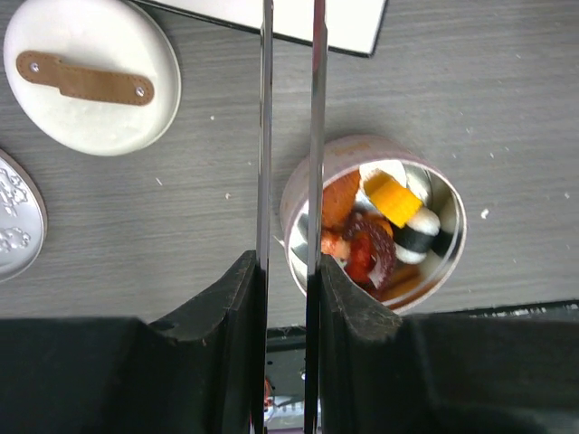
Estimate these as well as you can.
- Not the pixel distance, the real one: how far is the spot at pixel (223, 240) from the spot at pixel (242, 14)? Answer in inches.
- 7.1 in
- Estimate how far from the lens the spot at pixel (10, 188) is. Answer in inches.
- 10.9 in
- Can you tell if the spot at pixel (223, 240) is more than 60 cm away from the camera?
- nope
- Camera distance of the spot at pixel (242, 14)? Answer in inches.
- 9.0 in
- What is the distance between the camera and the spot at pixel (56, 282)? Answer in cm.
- 32.3 cm
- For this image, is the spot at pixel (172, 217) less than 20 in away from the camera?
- yep
